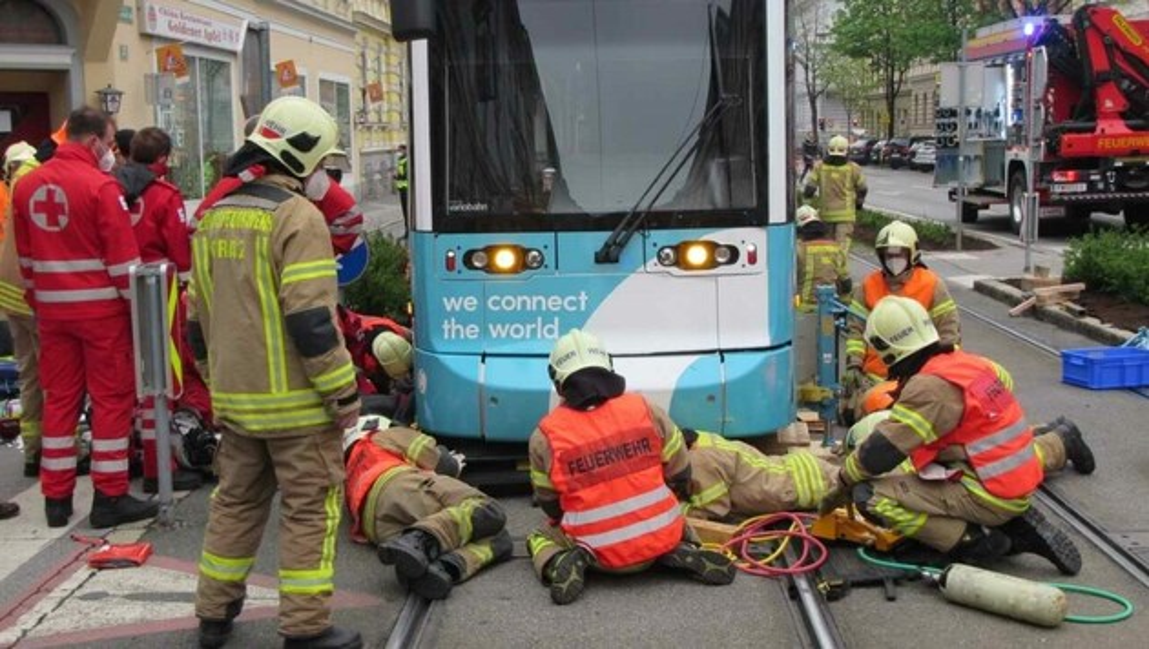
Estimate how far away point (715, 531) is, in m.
5.910
